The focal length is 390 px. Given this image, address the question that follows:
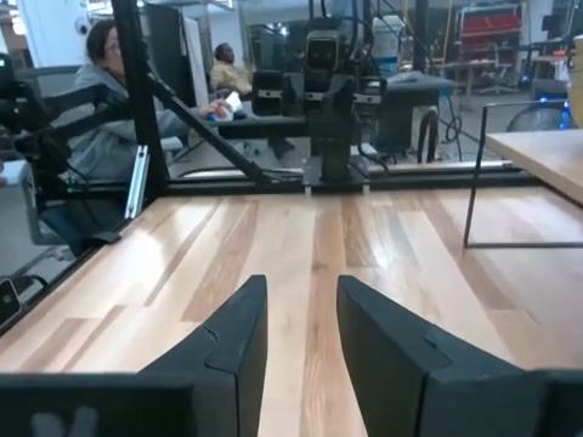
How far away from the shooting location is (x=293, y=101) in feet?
1.779

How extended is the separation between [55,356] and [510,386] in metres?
0.423

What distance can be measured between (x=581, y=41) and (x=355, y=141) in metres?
0.395

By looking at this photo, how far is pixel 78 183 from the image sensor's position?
0.841 m

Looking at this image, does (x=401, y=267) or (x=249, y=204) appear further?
(x=249, y=204)

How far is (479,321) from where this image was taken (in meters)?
0.394

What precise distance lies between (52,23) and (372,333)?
4072 millimetres

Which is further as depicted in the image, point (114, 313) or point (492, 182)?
point (492, 182)

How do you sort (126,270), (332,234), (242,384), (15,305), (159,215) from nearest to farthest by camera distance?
(242,384), (15,305), (126,270), (332,234), (159,215)

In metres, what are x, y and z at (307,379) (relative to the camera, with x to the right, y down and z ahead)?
(0.013, 0.135, 0.330)

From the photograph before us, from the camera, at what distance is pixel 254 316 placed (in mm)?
79

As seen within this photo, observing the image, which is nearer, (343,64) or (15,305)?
(15,305)

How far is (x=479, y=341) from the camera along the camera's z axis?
36.6cm

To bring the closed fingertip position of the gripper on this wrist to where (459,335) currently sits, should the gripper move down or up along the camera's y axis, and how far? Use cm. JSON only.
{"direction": "down", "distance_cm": 9.0}

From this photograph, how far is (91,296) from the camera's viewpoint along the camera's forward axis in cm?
46.1

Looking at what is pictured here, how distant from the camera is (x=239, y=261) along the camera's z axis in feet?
1.732

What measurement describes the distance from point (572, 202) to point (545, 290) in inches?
12.19

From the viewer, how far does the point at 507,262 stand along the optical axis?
1.626ft

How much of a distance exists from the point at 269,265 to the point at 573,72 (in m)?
0.377

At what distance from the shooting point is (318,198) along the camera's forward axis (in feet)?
2.440

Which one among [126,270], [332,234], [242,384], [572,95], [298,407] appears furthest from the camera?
[332,234]

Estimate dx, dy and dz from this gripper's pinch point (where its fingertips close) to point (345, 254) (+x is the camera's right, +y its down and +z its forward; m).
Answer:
(0.068, 0.029, 0.424)

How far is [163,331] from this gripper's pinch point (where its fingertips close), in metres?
0.329

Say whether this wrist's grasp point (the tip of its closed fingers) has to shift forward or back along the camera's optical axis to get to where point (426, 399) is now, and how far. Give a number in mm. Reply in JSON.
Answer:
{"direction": "back", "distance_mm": 49}

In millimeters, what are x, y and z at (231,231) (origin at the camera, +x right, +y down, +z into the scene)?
(-97, 20, 625)

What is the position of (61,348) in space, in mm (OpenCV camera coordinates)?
(-228, 129, 372)

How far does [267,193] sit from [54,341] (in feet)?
1.578
